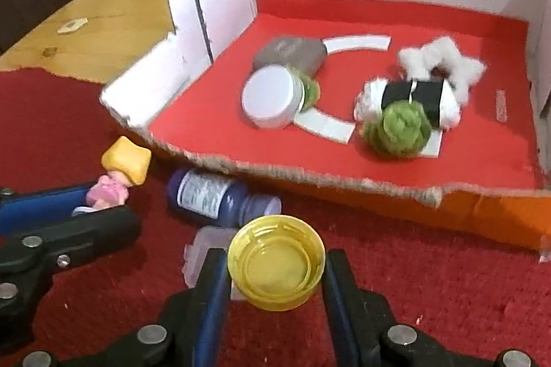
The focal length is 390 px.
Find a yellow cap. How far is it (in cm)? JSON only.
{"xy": [274, 256], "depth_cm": 12.3}
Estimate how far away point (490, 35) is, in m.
0.28
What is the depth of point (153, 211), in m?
0.22
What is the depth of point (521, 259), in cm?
16.0
